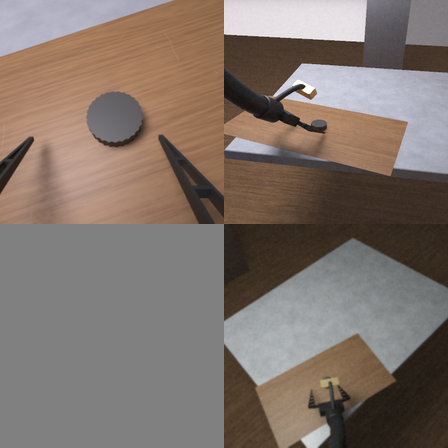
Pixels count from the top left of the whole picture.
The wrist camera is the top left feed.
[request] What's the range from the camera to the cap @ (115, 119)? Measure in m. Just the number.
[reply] 0.134
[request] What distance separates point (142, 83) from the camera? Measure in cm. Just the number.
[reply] 16.8
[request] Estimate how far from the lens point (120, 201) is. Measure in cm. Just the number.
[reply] 11.9
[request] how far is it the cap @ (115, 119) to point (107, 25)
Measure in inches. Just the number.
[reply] 6.1
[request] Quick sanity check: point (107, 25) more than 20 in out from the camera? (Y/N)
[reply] N
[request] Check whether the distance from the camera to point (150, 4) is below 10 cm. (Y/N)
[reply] N
